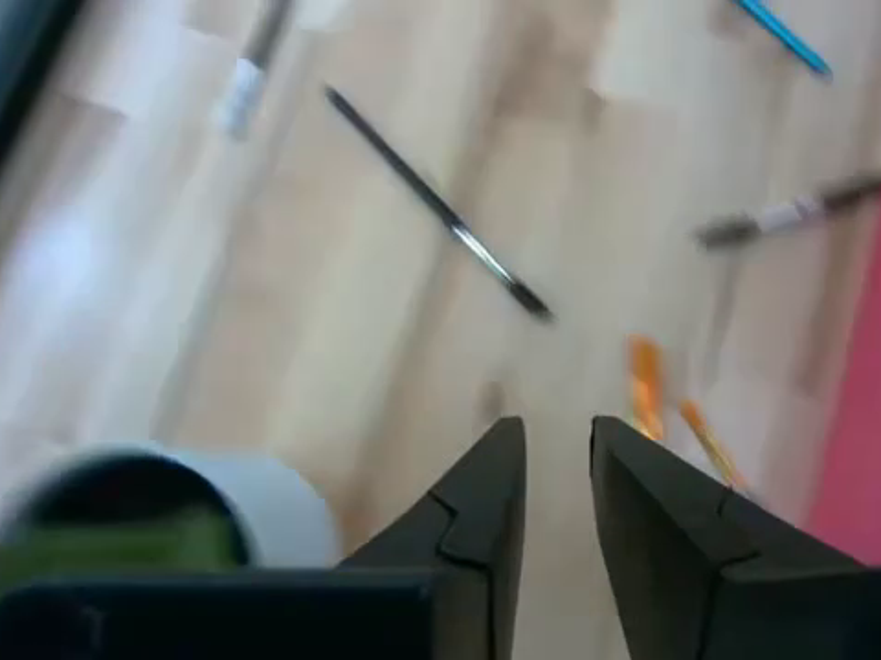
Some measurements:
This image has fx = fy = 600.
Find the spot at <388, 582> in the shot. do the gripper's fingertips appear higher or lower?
Higher.
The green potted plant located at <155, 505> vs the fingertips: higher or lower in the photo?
Lower.
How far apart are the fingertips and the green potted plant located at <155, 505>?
14.3 cm.
